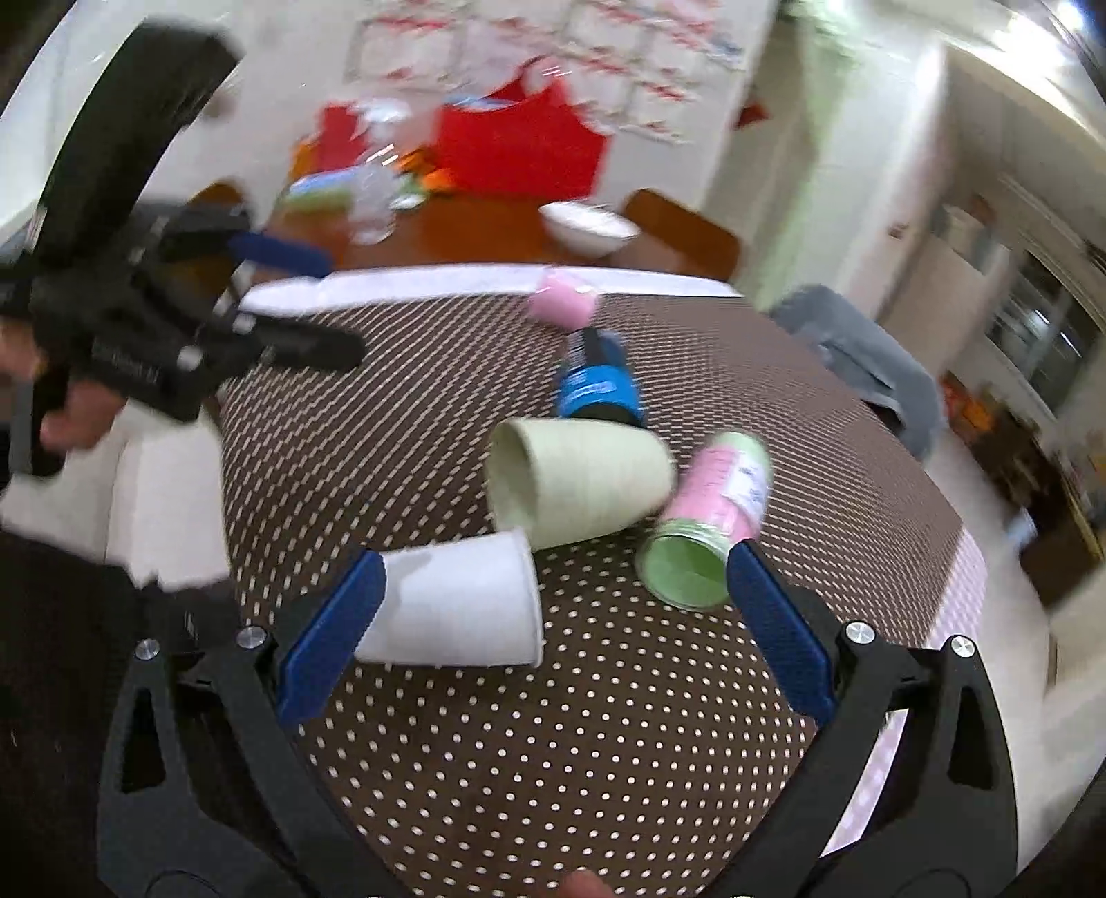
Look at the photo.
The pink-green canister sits 25.7 centimeters from the camera.
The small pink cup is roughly 6.8 centimeters across.
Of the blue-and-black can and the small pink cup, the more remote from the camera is the small pink cup.
